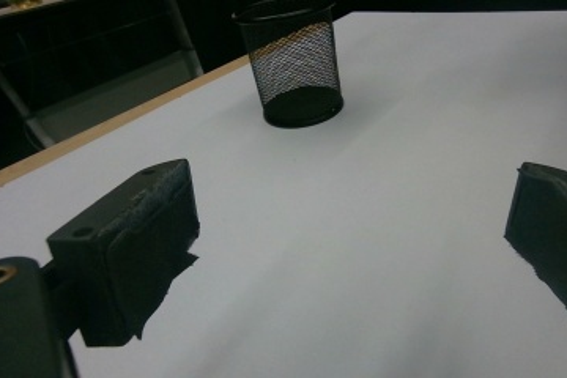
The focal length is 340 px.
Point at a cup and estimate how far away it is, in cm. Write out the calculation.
Pixel: (298, 66)
Edges: (250, 66), (337, 59)
Apparent span = √((337 - 250)² + (66 - 59)²) = 87 px
Physical span ≈ 7.8 cm
Depth = focal length · physical span / apparent span = 340 · 7.8 / 87 = 30.5 cm
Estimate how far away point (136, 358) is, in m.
0.165
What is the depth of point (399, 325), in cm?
16.0
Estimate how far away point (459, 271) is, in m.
0.178
